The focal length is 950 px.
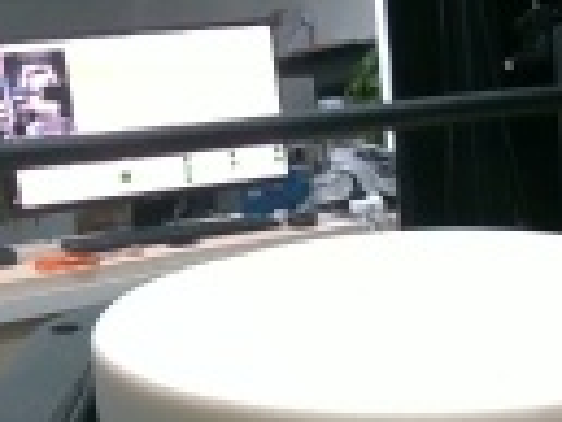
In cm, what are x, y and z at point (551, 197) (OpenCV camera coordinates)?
(39.4, -1.8, 136.2)

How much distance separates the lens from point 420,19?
1411 mm

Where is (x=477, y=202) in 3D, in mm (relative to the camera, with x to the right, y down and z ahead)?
(298, -12, 1423)

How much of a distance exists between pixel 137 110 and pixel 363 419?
189.0cm

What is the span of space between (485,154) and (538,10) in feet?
0.713

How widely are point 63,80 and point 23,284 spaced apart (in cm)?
51.7

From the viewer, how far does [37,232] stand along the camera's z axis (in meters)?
1.880

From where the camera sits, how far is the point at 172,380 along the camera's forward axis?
0.067 meters

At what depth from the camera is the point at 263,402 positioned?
2.45 inches

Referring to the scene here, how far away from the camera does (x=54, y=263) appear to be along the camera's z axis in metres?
1.612

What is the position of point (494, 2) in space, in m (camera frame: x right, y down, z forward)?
(0.303, -0.293, 1.348)

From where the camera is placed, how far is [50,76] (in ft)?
6.037

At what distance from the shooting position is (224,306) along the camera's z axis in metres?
0.083

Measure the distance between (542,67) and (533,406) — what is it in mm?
1325

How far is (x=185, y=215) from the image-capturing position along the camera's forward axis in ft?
6.507

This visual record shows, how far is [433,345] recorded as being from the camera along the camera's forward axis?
7.0 cm
